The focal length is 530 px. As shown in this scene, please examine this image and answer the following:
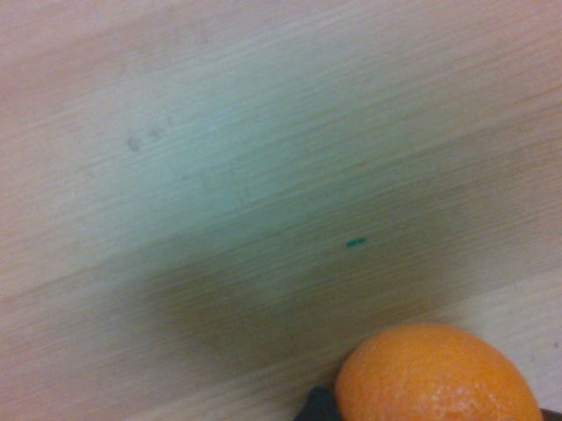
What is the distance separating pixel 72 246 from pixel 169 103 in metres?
0.043

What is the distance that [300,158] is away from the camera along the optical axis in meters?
0.137

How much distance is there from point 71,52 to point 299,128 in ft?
0.194

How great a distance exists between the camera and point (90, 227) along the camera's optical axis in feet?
0.443

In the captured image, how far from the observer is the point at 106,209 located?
13.5 cm

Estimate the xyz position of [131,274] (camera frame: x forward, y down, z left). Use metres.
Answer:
(0.136, 0.016, 0.038)

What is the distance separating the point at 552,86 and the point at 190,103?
93 mm

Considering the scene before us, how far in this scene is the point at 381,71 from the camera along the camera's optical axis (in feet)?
0.446

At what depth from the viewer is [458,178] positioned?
0.456 ft

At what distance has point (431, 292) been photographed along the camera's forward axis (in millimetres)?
140

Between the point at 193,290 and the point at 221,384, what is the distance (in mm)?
26

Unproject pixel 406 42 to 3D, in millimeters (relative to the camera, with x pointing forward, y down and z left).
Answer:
(136, -43, -32)

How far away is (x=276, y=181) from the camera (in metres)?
0.137

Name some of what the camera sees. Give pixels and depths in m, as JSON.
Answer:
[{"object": "tangerine", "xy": [440, 376], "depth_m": 0.108}]

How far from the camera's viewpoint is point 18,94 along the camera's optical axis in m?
0.132
